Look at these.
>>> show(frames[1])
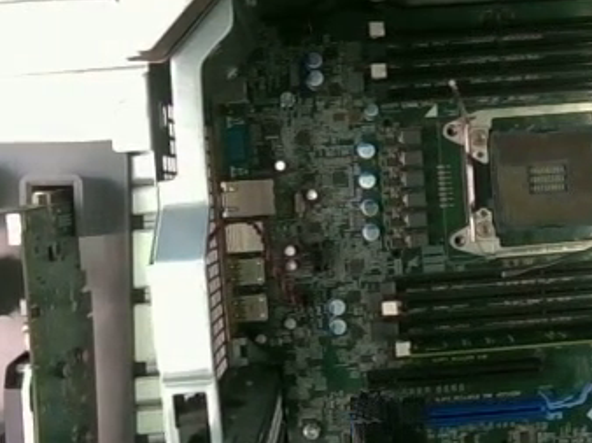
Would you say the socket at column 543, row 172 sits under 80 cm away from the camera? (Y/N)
Y

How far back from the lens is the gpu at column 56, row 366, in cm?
Around 31.6 cm.

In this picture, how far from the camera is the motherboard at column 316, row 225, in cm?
Roughly 35.0 cm from the viewpoint.

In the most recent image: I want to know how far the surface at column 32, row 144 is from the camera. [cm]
Around 37.4 cm.

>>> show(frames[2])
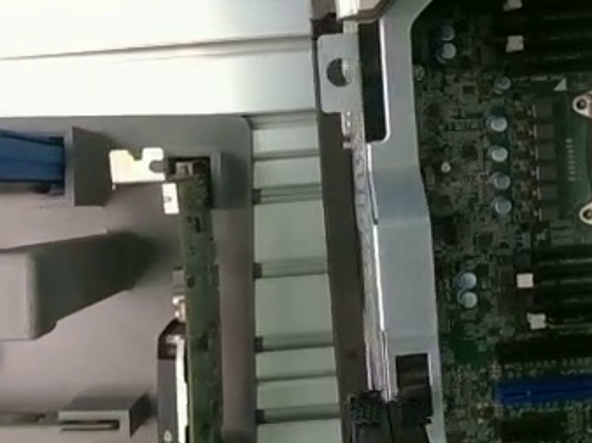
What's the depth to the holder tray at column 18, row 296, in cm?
23.1 cm or so.

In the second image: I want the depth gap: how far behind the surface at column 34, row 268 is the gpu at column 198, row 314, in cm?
Something like 7.5 cm.

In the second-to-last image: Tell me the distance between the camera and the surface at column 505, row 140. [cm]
The camera is 34.1 cm from the surface at column 505, row 140.

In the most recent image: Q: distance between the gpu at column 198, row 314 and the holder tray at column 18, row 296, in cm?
Approximately 9.1 cm.

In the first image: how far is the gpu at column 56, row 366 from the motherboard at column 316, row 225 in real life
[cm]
roughly 13.7 cm

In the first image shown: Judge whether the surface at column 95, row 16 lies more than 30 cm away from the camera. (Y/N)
Y

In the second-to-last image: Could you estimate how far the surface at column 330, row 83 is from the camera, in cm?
The depth is 34.8 cm.

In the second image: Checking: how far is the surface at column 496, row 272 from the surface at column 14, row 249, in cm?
The distance is about 22.4 cm.

